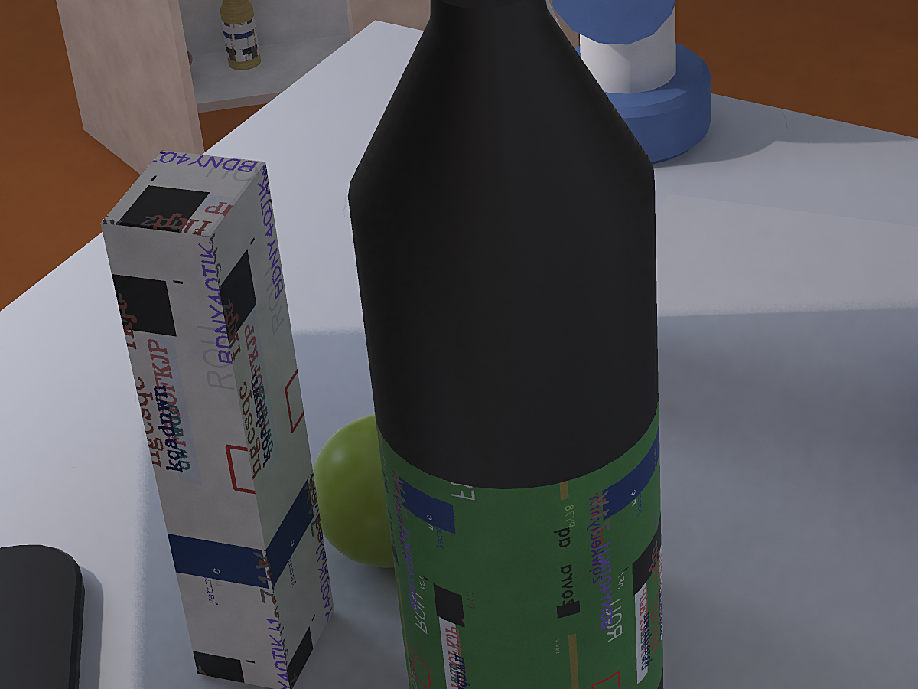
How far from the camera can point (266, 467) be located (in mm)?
674

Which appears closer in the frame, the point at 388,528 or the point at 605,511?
the point at 605,511

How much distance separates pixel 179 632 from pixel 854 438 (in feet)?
0.952

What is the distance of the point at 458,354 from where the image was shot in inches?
21.44

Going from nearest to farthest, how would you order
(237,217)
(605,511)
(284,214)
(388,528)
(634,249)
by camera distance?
(634,249) → (605,511) → (237,217) → (388,528) → (284,214)

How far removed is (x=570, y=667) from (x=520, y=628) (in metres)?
0.025

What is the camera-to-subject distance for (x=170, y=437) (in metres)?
0.665

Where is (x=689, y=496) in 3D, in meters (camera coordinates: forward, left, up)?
(0.797, -0.094, -0.062)

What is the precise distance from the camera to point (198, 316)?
62.8cm

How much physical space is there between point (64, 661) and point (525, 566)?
0.228 meters

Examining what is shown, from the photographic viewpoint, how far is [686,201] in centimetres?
97.6

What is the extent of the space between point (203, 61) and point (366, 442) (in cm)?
231.0

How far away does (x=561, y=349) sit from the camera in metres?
0.544

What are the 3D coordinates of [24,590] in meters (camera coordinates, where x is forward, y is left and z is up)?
(0.767, 0.171, -0.096)

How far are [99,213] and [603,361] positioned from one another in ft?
7.209

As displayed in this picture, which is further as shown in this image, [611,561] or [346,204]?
[346,204]

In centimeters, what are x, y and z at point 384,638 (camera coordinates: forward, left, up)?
(74.5, 2.8, -11.2)

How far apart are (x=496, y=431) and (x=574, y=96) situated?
99 mm

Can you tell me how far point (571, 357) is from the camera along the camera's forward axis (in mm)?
547

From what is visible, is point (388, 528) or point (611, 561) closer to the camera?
point (611, 561)

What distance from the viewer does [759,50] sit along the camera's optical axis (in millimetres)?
2914

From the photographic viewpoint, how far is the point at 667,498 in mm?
797

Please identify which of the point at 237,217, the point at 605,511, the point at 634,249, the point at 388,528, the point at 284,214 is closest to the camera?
the point at 634,249
